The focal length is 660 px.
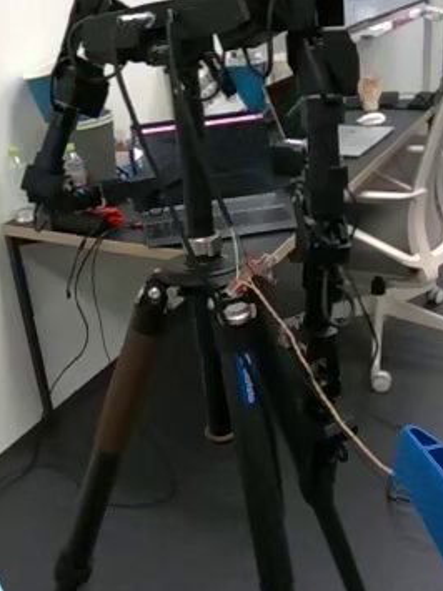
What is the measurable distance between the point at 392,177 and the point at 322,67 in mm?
1997

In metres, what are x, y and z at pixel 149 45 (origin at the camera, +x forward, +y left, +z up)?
(0.646, 0.073, 0.252)

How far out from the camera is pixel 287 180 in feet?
5.957

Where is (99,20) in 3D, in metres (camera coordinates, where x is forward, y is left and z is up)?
(0.666, 0.128, 0.289)

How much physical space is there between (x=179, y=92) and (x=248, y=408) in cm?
34.3

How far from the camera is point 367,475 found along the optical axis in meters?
1.810

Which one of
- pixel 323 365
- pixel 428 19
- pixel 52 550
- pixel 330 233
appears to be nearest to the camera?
pixel 330 233

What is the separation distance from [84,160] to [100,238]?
296 mm

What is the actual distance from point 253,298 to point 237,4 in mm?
292

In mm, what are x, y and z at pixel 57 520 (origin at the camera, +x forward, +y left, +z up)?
(1703, 431, -591)

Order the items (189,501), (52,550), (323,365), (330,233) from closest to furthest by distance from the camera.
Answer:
(330,233), (323,365), (52,550), (189,501)

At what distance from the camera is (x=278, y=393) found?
767mm

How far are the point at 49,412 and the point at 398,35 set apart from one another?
3.397 meters

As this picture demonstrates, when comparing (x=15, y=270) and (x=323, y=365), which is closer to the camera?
(x=323, y=365)

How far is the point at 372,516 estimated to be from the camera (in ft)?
5.523

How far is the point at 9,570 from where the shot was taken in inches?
61.42

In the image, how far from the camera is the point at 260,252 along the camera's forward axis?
146.0 cm

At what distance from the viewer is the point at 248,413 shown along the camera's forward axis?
0.729 meters

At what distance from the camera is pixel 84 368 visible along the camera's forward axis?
2203 mm

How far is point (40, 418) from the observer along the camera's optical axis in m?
2.051

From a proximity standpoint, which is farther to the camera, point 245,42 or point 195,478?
point 195,478

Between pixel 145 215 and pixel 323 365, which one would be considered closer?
pixel 323 365

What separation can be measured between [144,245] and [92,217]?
0.686ft
